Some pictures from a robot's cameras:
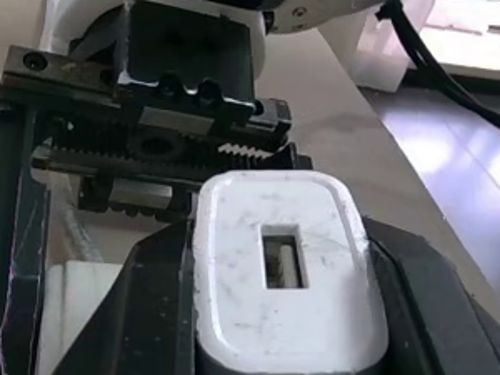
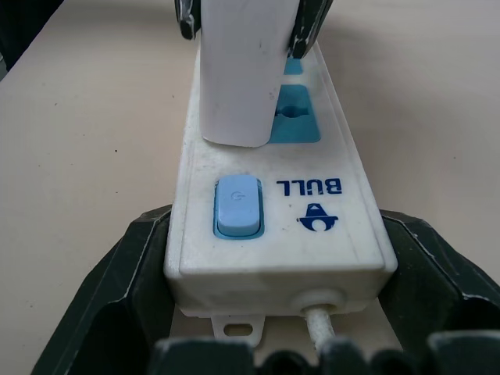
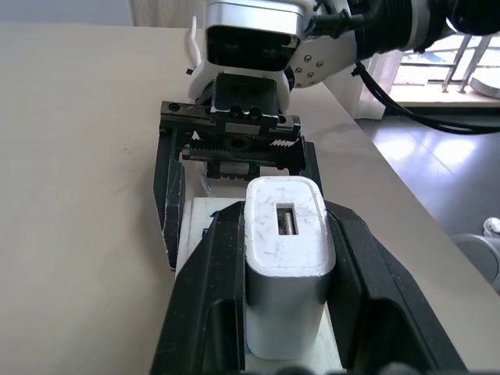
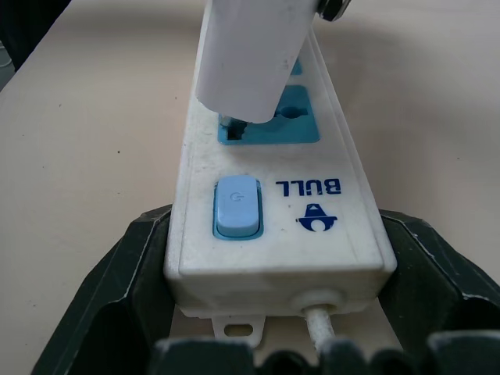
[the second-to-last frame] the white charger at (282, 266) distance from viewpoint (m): 0.073
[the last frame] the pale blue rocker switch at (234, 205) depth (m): 0.079
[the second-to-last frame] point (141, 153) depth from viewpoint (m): 0.237
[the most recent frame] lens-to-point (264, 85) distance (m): 0.081
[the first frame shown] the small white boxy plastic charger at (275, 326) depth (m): 0.073
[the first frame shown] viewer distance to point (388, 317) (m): 0.075
